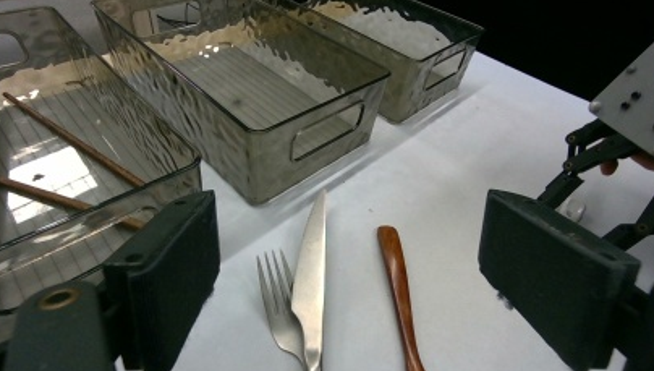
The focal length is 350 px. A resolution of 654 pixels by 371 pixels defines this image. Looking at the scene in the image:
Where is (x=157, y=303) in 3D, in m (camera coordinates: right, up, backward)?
(-0.031, -0.022, -0.064)

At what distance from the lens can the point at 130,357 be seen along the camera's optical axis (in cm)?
6.6

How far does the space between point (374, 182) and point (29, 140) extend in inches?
11.89

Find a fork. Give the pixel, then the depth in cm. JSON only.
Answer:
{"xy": [277, 307], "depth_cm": 22.1}

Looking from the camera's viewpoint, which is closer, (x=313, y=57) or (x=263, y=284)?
(x=263, y=284)

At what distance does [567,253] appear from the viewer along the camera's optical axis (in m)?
0.070

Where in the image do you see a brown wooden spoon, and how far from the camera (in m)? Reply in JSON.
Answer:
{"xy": [399, 289], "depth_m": 0.240}

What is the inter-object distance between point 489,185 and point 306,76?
222mm

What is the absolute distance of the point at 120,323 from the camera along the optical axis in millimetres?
63

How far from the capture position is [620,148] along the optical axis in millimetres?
257

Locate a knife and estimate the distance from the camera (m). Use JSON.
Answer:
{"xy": [310, 271], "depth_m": 0.232}

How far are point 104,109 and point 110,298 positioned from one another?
33.7 cm

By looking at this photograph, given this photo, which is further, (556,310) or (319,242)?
(319,242)

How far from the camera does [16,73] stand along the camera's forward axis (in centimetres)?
32.4

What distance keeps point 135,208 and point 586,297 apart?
0.195 metres

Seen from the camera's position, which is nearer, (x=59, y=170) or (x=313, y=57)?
(x=59, y=170)

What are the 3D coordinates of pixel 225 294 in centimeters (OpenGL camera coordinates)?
(-6.6, -7.1, -22.9)

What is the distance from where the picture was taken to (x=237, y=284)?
0.235 meters

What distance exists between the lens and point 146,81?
0.324m

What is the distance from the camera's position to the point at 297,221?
0.278m
